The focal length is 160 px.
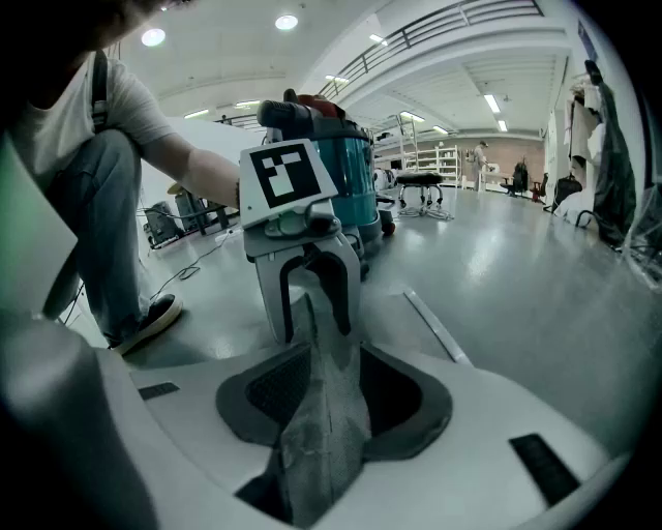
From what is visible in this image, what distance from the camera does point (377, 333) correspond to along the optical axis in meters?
0.202

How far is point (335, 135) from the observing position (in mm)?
245

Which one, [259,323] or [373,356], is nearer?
[373,356]

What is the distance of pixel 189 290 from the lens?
1.349 feet

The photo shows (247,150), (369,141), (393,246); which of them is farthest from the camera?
(393,246)

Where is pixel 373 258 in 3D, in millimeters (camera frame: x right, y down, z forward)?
(104, -16, 385)

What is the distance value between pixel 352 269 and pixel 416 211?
2.191ft

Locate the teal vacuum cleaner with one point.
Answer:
(332, 175)

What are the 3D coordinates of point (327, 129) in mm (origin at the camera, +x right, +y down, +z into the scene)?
(-9, -250, 238)

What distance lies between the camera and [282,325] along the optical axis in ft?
0.476

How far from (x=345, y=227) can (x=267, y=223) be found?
217 mm

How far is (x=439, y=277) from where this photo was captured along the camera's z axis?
27.8 cm

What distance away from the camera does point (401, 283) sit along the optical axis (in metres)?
0.286

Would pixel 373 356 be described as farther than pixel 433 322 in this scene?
No

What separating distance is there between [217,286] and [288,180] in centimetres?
43.6

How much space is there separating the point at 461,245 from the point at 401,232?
0.655 ft

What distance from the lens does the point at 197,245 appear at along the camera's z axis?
102.0 centimetres

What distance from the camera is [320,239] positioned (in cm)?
16.7
